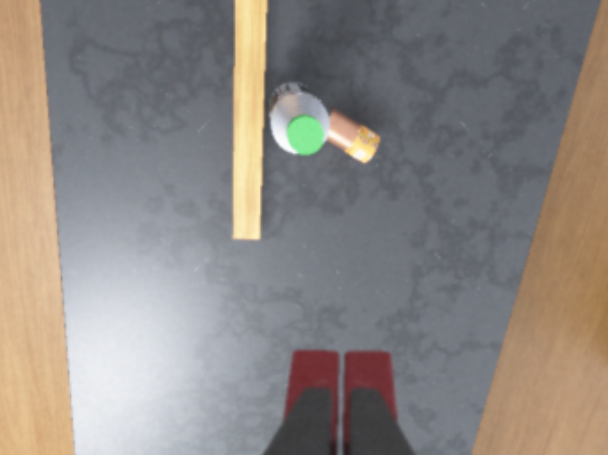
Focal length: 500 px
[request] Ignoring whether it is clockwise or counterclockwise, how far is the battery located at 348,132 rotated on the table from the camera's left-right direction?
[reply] roughly 31°
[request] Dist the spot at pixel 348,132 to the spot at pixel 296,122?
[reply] roughly 13.7 centimeters
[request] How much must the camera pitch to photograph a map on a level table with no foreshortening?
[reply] roughly 23°
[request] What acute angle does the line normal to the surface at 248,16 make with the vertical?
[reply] roughly 0°
